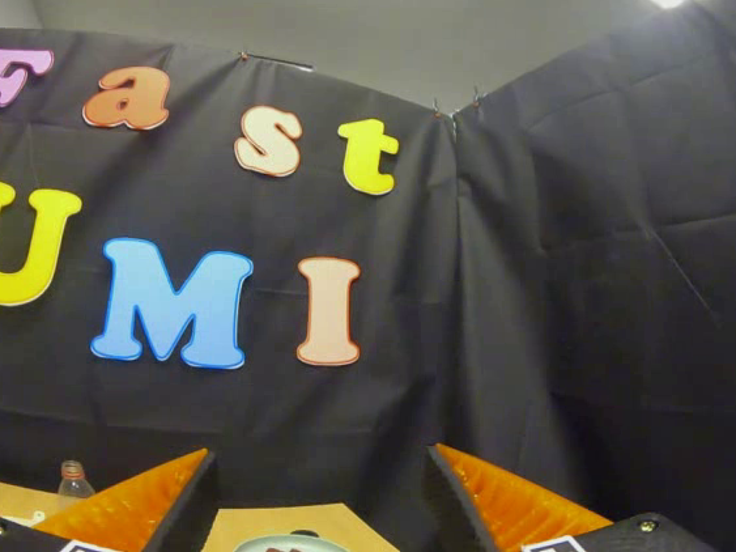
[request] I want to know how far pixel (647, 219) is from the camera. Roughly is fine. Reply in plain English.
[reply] In camera coordinates, pixel (647, 219) has a depth of 30 in.
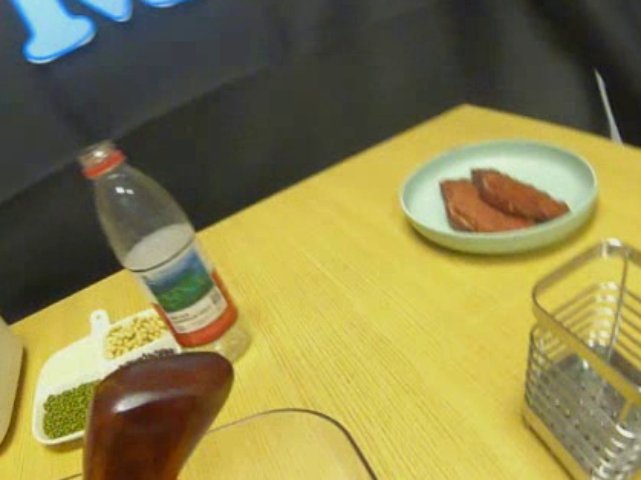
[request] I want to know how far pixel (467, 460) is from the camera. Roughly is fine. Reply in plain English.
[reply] In camera coordinates, pixel (467, 460) has a depth of 11 in.
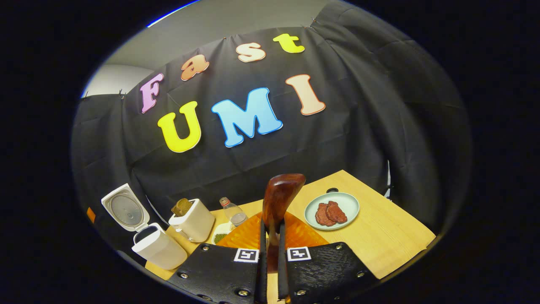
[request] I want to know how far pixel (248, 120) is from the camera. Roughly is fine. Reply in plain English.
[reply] In camera coordinates, pixel (248, 120) has a depth of 29 in.
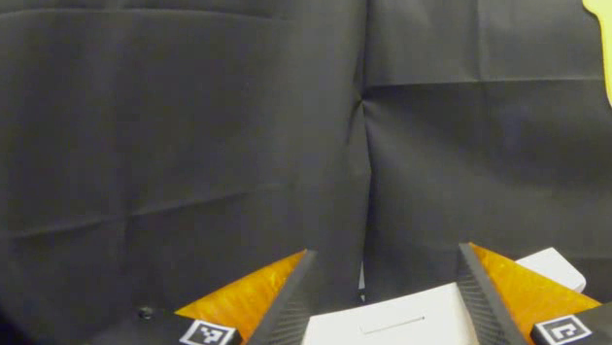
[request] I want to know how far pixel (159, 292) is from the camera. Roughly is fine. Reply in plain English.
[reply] In camera coordinates, pixel (159, 292) has a depth of 21 in.
